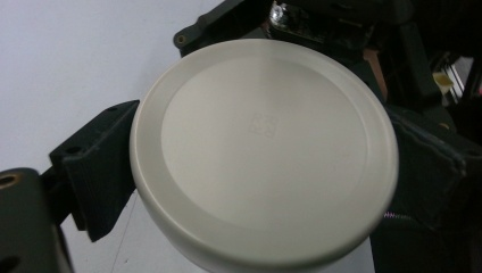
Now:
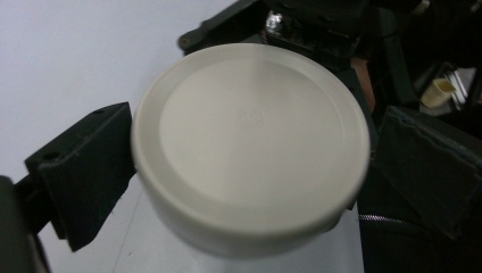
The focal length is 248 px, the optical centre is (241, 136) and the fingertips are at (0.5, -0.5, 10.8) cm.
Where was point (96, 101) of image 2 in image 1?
[89, 103]
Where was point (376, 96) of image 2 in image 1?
[389, 88]
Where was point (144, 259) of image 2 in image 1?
[142, 266]
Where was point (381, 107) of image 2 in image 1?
[395, 99]
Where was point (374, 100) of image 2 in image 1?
[387, 92]
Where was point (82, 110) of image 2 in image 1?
[75, 112]
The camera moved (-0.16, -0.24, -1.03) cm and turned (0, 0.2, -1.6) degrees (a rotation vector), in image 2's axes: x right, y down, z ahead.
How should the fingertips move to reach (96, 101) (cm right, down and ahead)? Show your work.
Same point in image 1: (89, 103)
Lens distortion: small
Without the rotation = (89, 103) rotated by (0, -0.2, 1.6) degrees = (89, 99)
Parallax in x = 89 − 96 = -7 px, too small to triangulate
Depth by eye ≈ 27.8 cm
Right of the camera ≈ -16.4 cm
Down from the camera ≈ -4.0 cm
Offset = (right, down, depth) − fingertips = (-16.4, -4.0, 27.8) − (0.5, -0.5, 10.8) = (-16.9, -3.5, 17.0) cm
Between the fingers? no
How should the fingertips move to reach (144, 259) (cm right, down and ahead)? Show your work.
Same point in image 1: (142, 266)
Lens distortion: small
Without the rotation = (142, 266) rotated by (0, -0.2, 1.6) degrees = (137, 263)
Parallax in x = 137 − 144 = -7 px, too small to triangulate
Depth by eye ≈ 19.9 cm
Right of the camera = (x − centre x) × depth / focal length = (144 − 241) × 19.9 / 248 = -7.8 cm
Down from the camera = (y − centre y) × depth / focal length = (259 − 136) × 19.9 / 248 = 9.9 cm
Offset = (right, down, depth) − fingertips = (-7.8, 9.9, 19.9) − (0.5, -0.5, 10.8) = (-8.3, 10.4, 9.1) cm
Between the fingers? no
